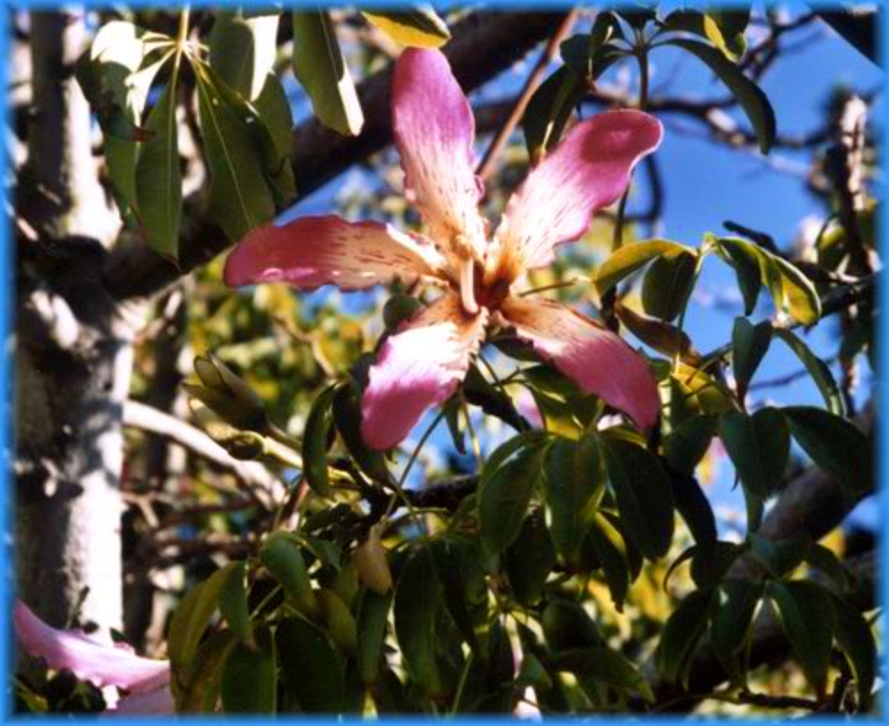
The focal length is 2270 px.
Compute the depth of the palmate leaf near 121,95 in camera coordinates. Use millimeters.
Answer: The depth is 752 mm.
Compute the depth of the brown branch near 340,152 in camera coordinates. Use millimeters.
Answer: The depth is 1042 mm.
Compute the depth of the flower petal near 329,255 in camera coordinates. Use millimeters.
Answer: The depth is 715 mm.
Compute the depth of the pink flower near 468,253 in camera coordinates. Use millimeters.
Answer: The depth is 746 mm.
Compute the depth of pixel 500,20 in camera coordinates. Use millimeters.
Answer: The depth is 1039 mm.
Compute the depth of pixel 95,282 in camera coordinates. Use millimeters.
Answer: The depth is 1107 mm.
